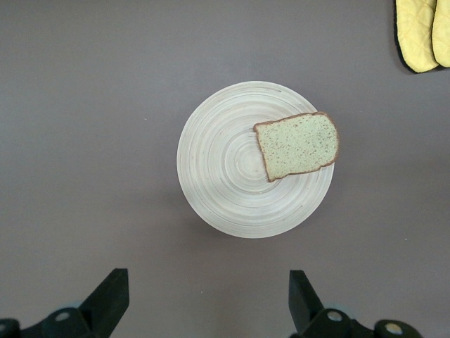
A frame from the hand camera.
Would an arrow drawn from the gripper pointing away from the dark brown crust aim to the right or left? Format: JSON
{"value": "left"}
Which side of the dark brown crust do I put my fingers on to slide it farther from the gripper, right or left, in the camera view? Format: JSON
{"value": "left"}
